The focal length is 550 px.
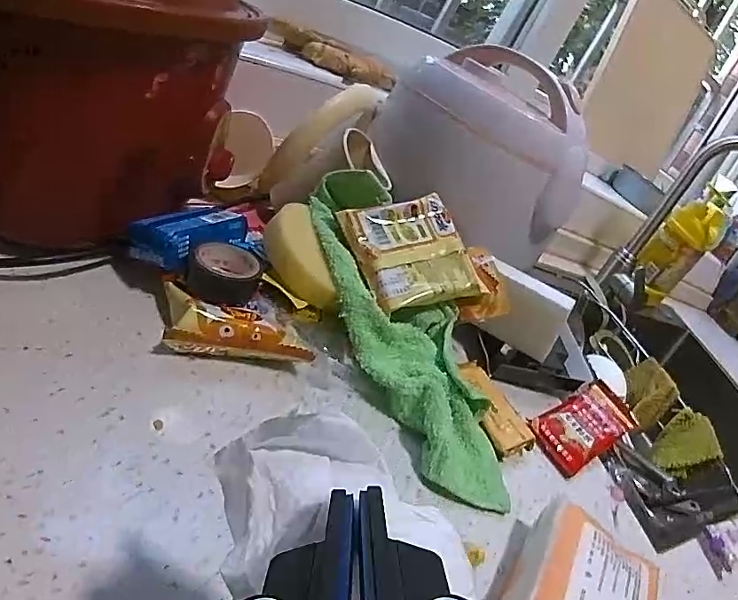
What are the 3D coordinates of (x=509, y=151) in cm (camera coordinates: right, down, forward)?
(11.5, -12.4, 43.0)

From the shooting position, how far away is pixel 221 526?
9.30 inches

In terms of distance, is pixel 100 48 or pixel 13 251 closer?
pixel 100 48

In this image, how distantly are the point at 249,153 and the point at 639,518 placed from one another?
0.46 meters

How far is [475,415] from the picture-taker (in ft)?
1.21

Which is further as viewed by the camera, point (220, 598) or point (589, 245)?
point (589, 245)

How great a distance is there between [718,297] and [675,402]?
697mm

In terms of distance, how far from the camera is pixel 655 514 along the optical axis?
39.6 centimetres

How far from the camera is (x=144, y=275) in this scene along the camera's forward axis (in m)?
0.36

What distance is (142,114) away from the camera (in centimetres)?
29.6

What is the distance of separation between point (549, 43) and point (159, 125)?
646mm

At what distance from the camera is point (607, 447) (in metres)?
0.43

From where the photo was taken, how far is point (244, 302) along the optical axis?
341 millimetres

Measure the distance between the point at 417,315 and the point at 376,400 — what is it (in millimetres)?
78

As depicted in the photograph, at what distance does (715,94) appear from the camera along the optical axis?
3.601 ft

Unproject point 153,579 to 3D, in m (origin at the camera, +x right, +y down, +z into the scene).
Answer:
(-0.093, 0.117, 0.199)

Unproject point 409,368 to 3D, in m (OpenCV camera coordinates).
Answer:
(0.027, 0.046, 0.364)

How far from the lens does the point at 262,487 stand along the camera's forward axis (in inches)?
5.12

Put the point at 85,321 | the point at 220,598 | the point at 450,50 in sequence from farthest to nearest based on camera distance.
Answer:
the point at 450,50
the point at 85,321
the point at 220,598

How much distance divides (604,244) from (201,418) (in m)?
0.80

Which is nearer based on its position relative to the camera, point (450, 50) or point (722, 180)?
point (450, 50)

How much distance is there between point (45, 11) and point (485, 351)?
0.41 metres

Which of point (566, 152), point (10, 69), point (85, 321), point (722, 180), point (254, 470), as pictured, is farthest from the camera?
point (722, 180)
